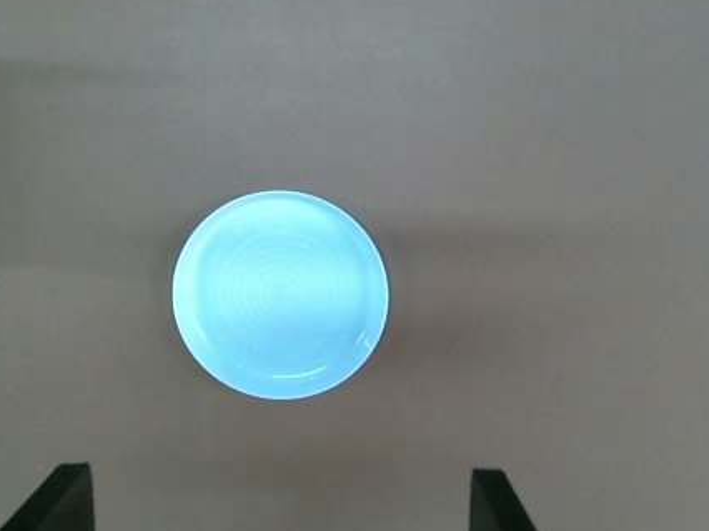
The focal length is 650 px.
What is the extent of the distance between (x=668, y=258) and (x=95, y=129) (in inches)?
19.78

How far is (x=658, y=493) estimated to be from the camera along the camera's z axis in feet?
2.016

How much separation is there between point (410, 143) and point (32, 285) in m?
0.351

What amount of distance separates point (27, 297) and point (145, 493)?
21.2cm

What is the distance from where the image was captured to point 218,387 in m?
0.580

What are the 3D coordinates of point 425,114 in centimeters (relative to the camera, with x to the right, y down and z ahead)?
(5.8, -12.6, 53.5)

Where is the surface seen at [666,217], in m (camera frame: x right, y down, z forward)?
(0.267, -0.042, 0.559)

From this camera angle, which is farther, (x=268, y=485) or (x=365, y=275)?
(x=268, y=485)

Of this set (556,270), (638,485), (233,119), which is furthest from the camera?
(638,485)

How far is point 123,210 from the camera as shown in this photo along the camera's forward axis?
21.42 inches

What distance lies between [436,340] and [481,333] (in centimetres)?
4.0

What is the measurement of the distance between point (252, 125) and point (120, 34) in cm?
12.9

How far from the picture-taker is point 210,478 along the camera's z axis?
59.9 cm

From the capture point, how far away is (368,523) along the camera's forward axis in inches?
24.12

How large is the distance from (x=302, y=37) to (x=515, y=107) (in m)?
0.185

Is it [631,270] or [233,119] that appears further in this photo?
[631,270]

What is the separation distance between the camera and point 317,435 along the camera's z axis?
1.945 feet

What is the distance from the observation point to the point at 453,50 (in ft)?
1.720

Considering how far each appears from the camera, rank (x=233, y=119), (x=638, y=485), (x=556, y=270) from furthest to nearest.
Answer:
(x=638, y=485) > (x=556, y=270) > (x=233, y=119)

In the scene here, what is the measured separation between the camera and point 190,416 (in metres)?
0.586

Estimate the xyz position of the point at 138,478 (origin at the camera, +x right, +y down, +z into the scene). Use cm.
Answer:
(-20.1, 19.9, 59.7)

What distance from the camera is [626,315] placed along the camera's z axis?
0.577 metres
